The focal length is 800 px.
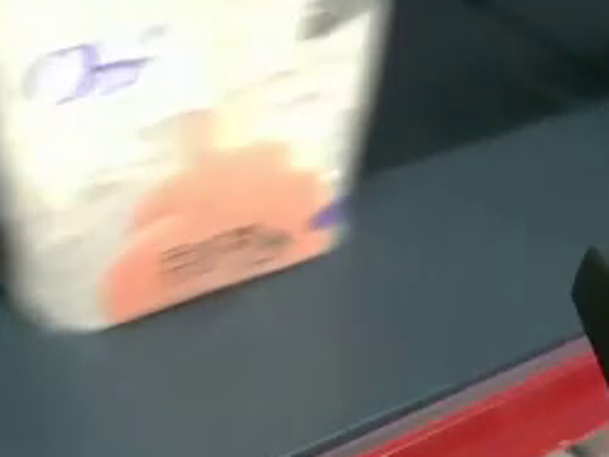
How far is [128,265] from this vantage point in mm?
332

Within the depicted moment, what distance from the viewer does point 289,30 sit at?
0.993ft

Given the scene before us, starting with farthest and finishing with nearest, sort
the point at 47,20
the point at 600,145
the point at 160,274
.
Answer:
the point at 600,145 → the point at 160,274 → the point at 47,20

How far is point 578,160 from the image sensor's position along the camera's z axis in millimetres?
473

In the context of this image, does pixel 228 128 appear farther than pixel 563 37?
No

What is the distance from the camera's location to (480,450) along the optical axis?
34.0cm

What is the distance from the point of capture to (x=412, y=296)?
37.3 centimetres

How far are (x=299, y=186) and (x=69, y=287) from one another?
4.23 inches

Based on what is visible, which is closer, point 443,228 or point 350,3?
point 350,3

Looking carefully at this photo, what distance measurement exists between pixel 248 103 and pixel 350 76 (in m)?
0.045

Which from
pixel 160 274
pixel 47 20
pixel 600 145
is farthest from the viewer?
pixel 600 145

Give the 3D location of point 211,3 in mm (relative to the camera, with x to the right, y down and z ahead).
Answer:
(-33, -76, 280)

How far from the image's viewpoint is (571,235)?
1.364 ft

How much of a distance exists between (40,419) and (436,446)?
161 mm

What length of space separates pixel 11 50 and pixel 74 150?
0.148 ft

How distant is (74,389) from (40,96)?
0.408 ft

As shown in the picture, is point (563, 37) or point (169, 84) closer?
point (169, 84)

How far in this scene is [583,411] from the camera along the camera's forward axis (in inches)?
14.40

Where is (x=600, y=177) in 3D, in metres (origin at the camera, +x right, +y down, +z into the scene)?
(0.158, -0.027, 0.460)

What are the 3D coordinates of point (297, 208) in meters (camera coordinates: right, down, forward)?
(-0.004, -0.008, 0.361)

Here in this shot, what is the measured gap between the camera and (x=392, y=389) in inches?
12.87

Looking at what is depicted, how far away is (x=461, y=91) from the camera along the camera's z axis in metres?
0.532

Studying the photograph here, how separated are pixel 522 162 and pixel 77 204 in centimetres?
26.7
